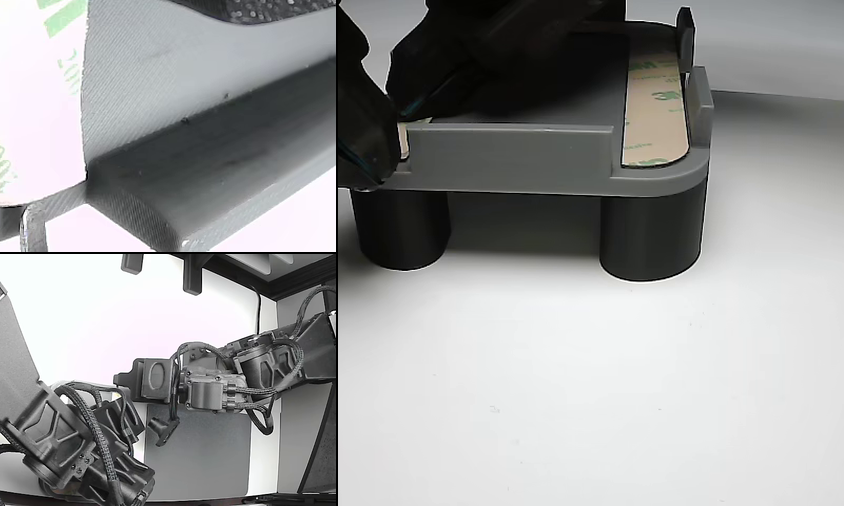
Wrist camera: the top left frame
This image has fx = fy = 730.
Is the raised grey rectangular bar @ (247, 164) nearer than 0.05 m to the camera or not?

no

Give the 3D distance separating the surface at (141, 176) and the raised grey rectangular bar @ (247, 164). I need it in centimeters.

They're about 2.0 cm apart.

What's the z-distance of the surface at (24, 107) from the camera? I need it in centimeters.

It's 9.8 cm away.

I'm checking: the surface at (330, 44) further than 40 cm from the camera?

no

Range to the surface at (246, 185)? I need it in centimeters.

Roughly 12.1 cm from the viewpoint.

